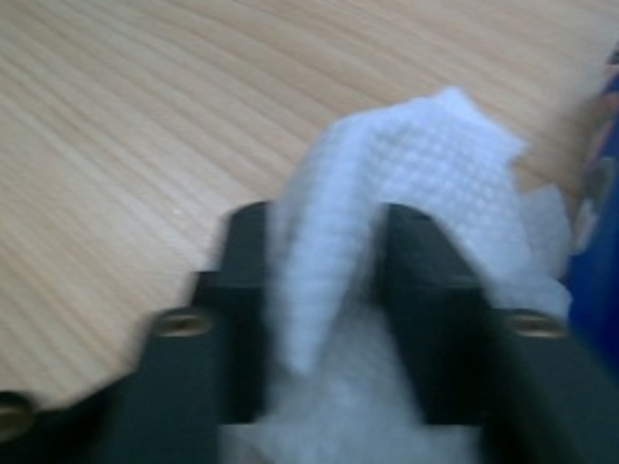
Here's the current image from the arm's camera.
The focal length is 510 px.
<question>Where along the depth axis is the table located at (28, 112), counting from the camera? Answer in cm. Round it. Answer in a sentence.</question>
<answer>The range from the camera to the table located at (28, 112) is 13 cm.</answer>
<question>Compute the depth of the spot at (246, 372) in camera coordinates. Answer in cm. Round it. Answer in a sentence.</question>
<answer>The spot at (246, 372) has a depth from the camera of 7 cm.</answer>
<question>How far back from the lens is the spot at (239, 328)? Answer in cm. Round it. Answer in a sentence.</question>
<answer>The spot at (239, 328) appears at a camera distance of 7 cm.</answer>
